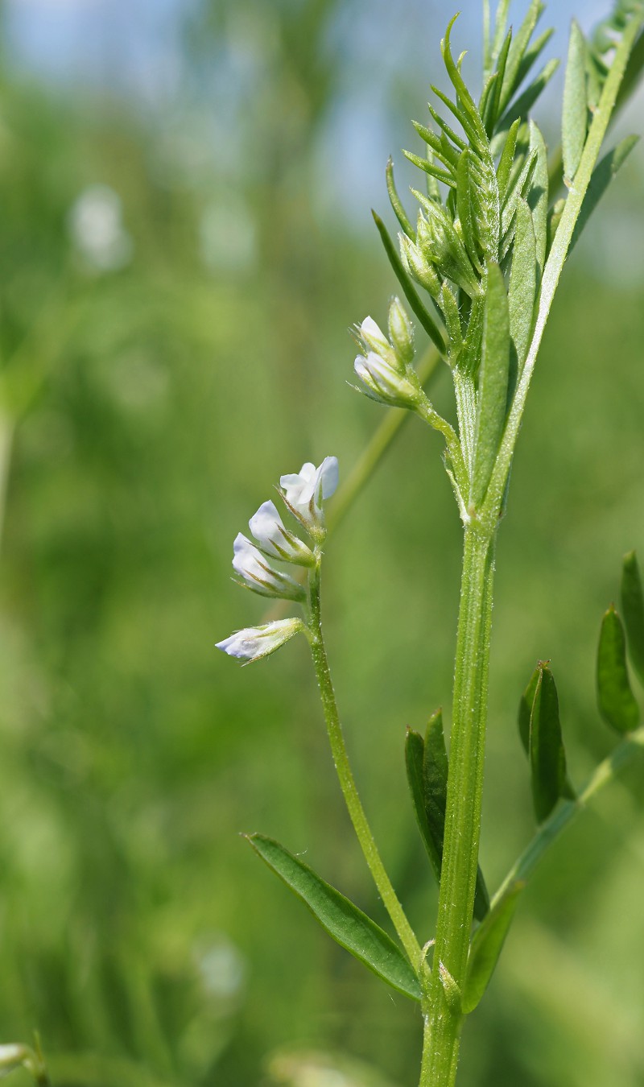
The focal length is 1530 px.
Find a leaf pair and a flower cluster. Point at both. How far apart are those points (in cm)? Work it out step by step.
Leaf pair: pixel (433, 797), depth ~ 8.1 cm
Flower cluster: pixel (280, 550), depth ~ 8.6 cm
Gap across the image ~ 1.5 cm
Depth gap = 8.6 - 8.1 = 0.5 cm
Total distance = sqrt(gap across the image**2 + depth gap**2) = sqrt(1.5**2 + 0.5**2) = 1.6 cm
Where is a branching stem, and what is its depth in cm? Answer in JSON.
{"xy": [348, 776], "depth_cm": 7.7}
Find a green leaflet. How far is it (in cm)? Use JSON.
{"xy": [490, 382], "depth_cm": 7.5}
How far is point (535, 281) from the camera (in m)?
0.079
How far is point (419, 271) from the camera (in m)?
0.080
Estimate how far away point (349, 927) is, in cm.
7.9
